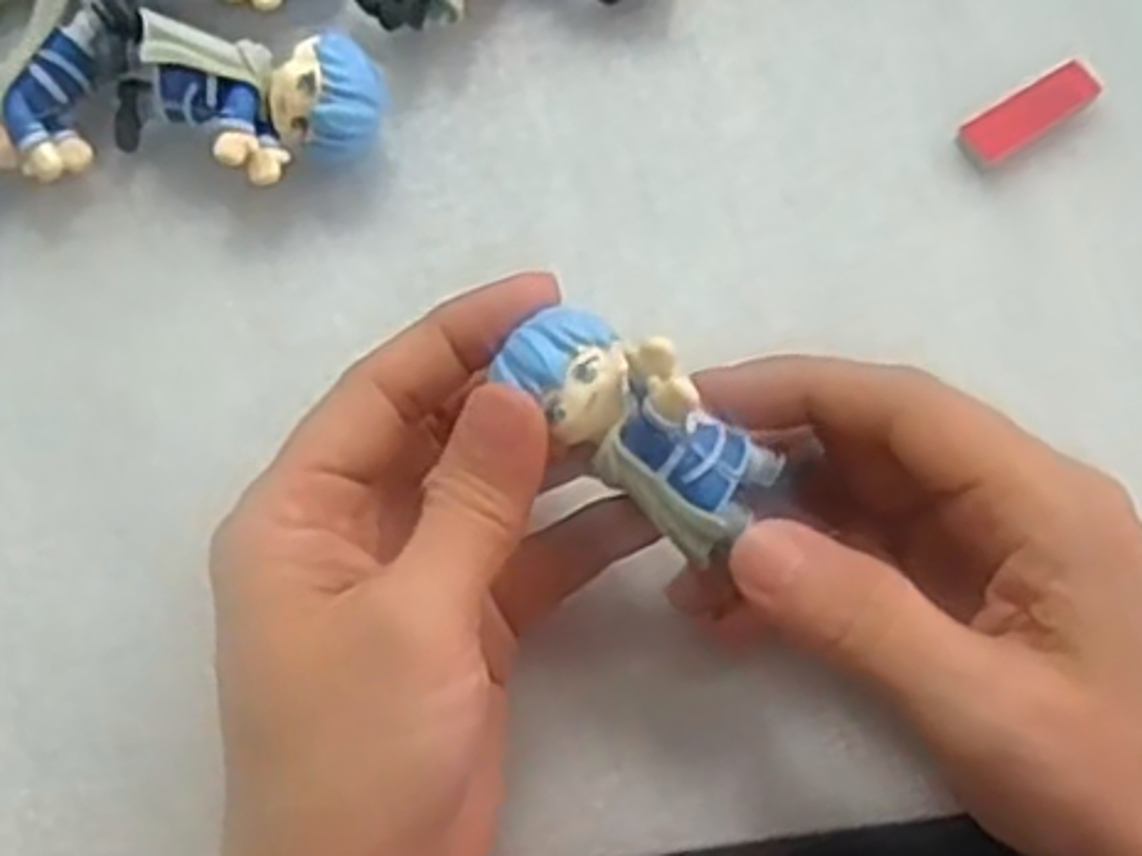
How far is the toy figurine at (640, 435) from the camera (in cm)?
27.1
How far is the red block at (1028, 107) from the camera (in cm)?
35.8
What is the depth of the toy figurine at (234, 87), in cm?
34.0
